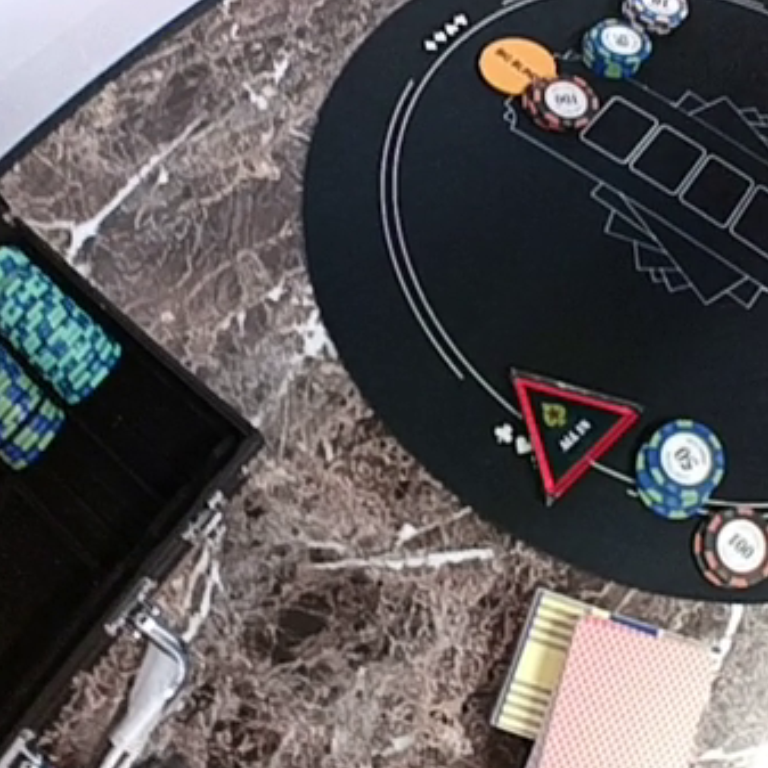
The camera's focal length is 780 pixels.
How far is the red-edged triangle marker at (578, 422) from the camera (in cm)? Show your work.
Actual size ≈ 5.7 cm
Endpoints: (530, 436), (638, 405)
Apparent size = √((638 - 530)² + (436 - 405)²) = 112 px
Distance from the camera = focal length × actual size / apparent size = 780 × 5.7 / 112 = 39.7 cm
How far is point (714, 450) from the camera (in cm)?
38.0
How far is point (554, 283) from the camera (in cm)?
41.7
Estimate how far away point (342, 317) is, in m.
0.399
